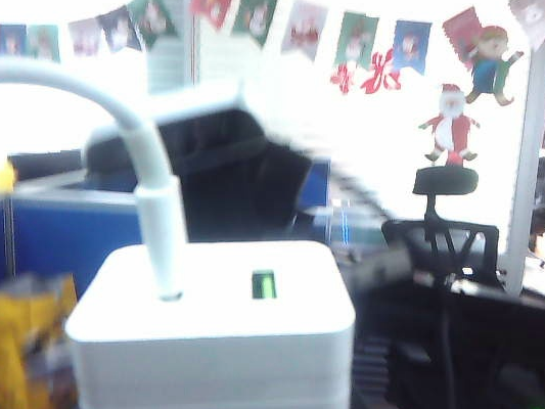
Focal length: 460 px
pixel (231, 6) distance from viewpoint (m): 2.08
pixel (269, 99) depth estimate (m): 2.03
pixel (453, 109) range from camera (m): 1.87
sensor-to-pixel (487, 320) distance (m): 0.33
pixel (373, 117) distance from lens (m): 1.93
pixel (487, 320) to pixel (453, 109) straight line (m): 1.71
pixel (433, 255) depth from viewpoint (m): 1.94
